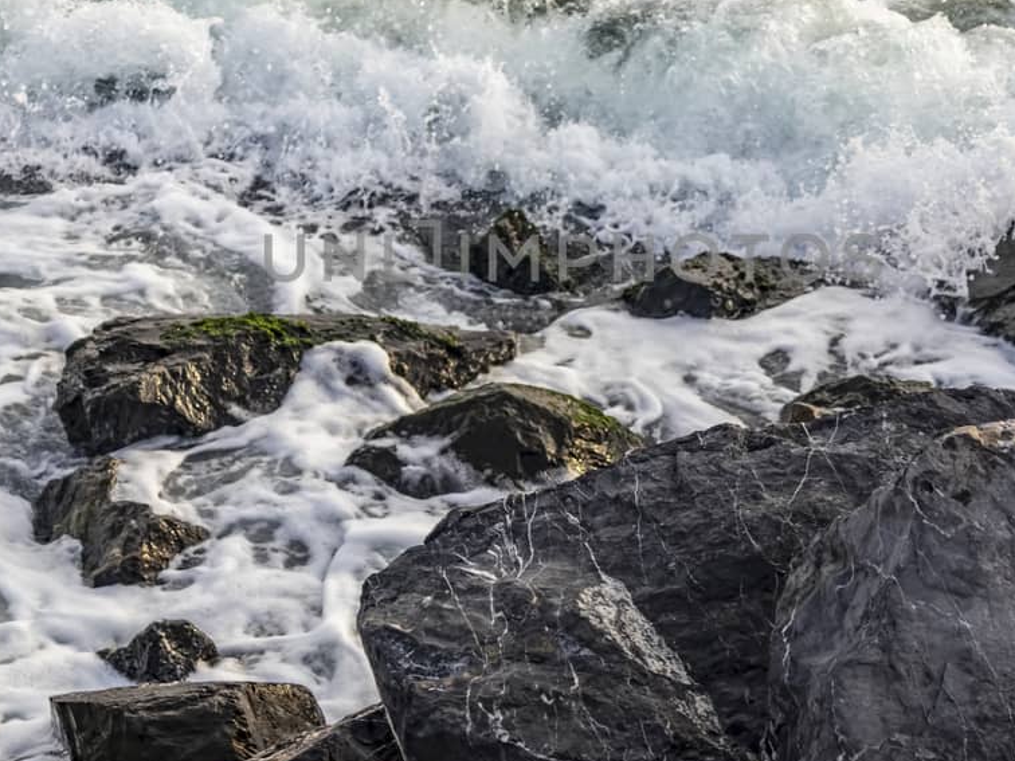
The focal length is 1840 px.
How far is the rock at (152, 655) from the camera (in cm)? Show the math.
Edge pixels: (121, 676), (203, 632)
Physical size ~ 26.9 cm
Size in pixels = sqrt((203 - 121)**2 + (676 - 632)**2) = 93 px
Distance from the camera = focal length * physical size / size in pixels = 1840 * 26.9 / 93 = 532.2 cm
